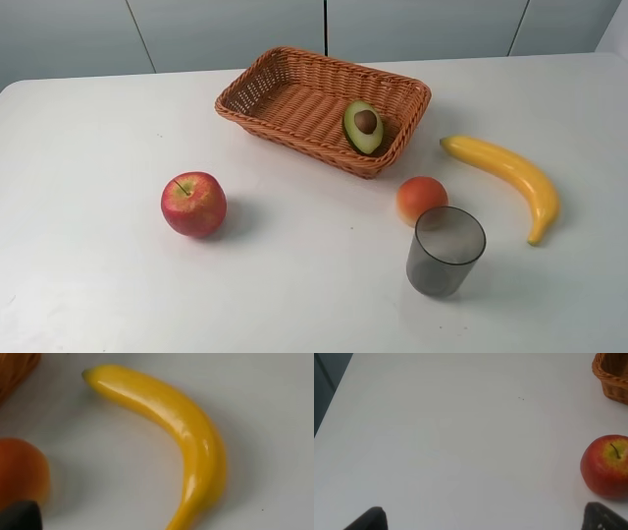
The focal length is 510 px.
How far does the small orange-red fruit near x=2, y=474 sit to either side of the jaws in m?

0.168 left

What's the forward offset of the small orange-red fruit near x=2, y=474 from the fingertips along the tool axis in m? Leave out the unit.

0.227

